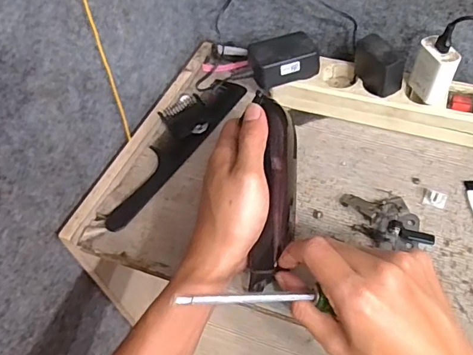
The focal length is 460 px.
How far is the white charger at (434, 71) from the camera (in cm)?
44.4
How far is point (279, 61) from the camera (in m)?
0.46
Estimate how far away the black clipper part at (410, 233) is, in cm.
41.2
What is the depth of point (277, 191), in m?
0.37
